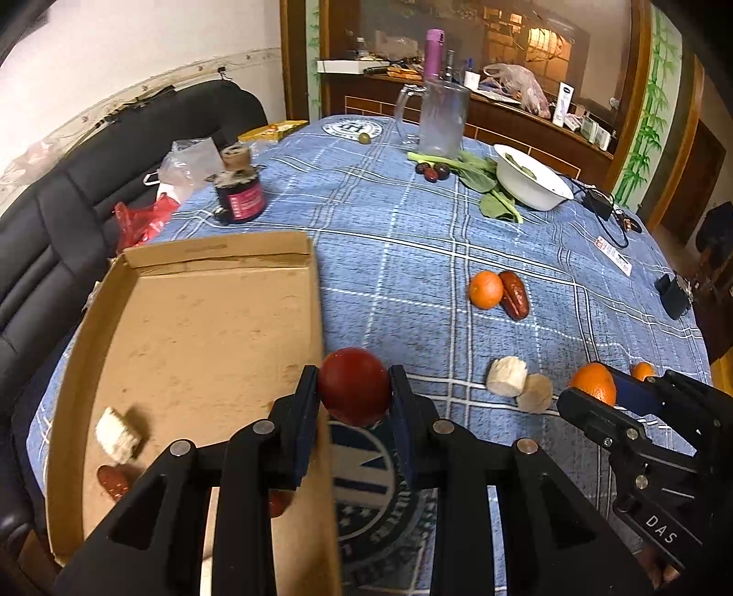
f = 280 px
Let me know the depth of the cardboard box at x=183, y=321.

212 mm

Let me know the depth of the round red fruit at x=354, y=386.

103 mm

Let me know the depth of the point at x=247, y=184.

282 mm

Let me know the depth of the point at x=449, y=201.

352 mm

